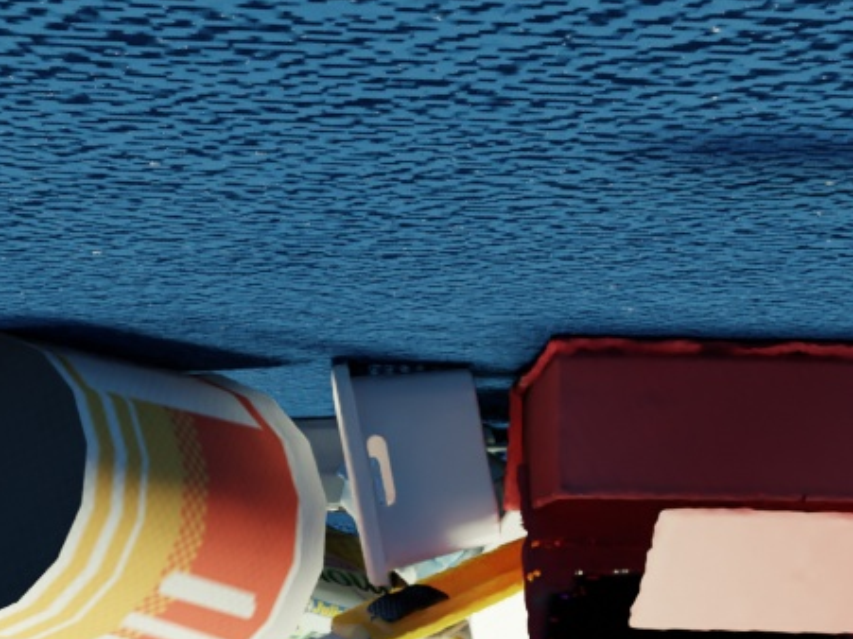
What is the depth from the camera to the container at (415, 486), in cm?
67.0
